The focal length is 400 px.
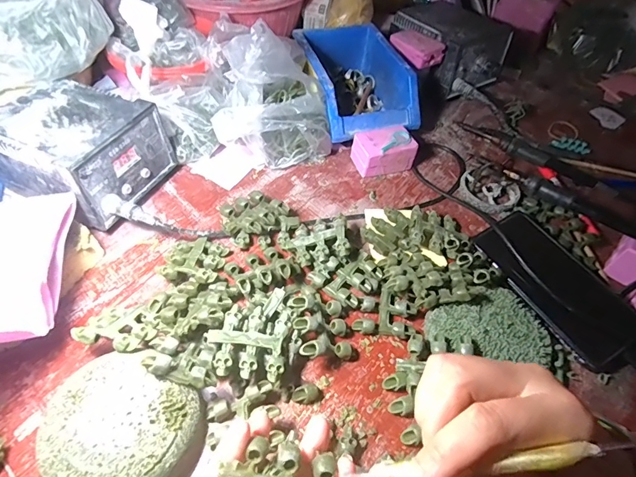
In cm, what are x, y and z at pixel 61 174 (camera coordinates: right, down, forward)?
(-22.2, -5.6, 34.6)

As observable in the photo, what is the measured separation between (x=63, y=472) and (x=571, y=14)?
0.921 meters

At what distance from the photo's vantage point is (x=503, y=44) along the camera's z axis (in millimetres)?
599

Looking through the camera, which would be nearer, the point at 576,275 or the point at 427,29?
the point at 576,275

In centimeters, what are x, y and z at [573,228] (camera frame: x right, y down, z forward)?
(28.8, -1.2, 45.2)

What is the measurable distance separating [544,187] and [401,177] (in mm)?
157

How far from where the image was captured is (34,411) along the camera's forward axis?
30.8 cm

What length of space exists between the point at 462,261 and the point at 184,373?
265 millimetres

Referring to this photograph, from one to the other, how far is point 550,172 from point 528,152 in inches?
1.43

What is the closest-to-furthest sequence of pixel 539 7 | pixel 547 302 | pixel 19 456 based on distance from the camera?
pixel 19 456
pixel 547 302
pixel 539 7

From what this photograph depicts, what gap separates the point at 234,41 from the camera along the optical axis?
16.30 inches

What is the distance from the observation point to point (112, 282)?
38.0cm

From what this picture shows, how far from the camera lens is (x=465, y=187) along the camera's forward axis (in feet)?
1.570

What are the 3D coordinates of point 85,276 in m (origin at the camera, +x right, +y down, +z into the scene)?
(-0.221, 0.036, 0.382)

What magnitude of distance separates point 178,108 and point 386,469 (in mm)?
410

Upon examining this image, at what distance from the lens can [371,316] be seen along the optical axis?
1.246 ft

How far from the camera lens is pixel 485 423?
17.7cm

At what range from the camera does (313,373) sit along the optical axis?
341 millimetres

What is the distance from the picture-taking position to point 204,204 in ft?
1.472

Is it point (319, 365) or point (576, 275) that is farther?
point (576, 275)

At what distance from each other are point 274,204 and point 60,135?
8.17 inches

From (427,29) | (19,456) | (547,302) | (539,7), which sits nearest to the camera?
(19,456)
